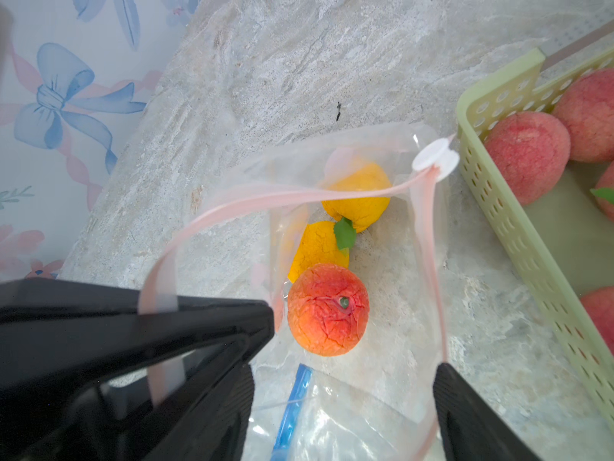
> How far the fingers are from the peach at pixel [328, 310]? Give it in inches. No need to be exact.
Approx. 3 inches
